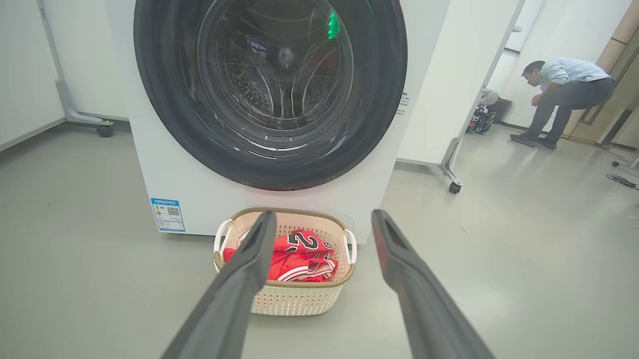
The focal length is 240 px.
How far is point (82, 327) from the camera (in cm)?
41.1
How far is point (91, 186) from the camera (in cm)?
71.0
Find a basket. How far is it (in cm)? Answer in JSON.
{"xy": [287, 298], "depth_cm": 50.0}
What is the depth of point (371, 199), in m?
0.682
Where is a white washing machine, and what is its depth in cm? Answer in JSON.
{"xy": [271, 84], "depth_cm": 54.3}
